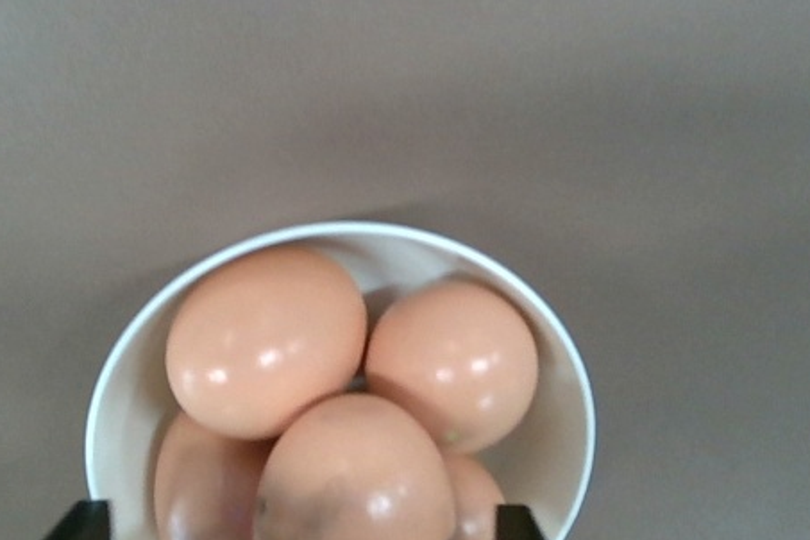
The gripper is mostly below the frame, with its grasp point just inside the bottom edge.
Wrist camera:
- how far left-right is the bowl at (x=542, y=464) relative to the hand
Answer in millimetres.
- 60 millimetres to the right.
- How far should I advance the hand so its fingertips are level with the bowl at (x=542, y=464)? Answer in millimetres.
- About 18 millimetres.
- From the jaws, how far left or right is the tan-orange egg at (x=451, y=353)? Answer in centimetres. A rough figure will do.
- 3 centimetres to the right.
